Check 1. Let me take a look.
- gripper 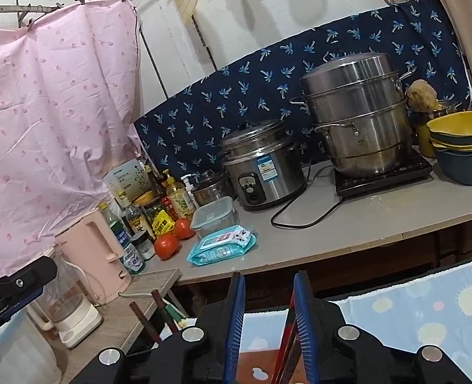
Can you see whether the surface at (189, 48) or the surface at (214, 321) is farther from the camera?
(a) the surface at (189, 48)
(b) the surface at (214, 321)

a

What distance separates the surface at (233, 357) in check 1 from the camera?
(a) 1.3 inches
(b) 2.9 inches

b

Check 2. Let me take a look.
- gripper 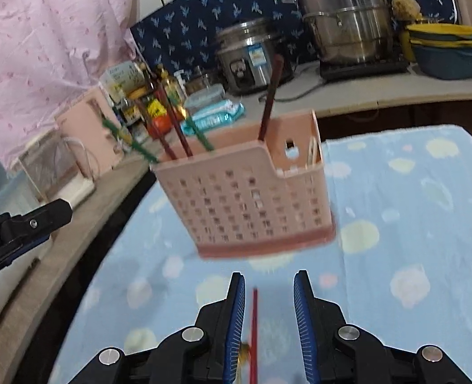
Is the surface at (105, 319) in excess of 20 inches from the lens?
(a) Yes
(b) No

b

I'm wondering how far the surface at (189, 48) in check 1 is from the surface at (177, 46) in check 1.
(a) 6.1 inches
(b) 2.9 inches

b

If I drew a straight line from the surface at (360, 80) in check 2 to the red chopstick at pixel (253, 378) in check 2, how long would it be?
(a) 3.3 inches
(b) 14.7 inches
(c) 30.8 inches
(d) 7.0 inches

c

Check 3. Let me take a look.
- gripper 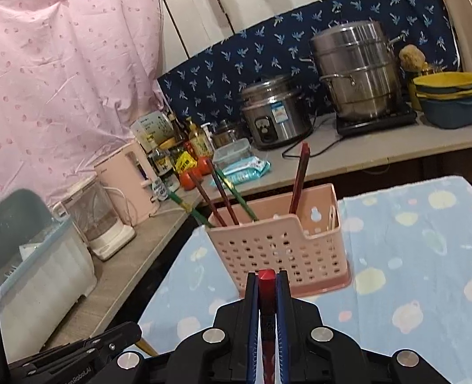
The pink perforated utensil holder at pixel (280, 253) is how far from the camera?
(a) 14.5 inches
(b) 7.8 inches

a

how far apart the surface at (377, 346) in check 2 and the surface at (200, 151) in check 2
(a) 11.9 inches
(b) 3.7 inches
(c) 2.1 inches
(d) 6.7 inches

a

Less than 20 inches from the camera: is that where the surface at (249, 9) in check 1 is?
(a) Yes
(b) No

b

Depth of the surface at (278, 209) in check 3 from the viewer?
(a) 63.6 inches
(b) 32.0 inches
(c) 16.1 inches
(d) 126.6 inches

c

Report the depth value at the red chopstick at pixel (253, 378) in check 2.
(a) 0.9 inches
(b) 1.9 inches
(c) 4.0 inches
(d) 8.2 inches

d

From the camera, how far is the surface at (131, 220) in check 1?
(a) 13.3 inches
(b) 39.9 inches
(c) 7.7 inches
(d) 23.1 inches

b

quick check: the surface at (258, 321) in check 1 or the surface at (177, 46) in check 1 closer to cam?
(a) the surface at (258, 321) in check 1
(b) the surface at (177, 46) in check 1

a

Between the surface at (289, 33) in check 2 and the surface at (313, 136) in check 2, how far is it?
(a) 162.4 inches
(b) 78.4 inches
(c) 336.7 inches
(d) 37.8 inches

d

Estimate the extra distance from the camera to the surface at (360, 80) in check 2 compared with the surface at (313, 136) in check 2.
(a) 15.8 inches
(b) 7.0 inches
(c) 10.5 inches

a

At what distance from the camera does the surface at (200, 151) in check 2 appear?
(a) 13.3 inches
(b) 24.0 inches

a

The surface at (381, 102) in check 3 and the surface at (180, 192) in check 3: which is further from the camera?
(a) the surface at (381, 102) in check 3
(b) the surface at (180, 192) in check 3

b

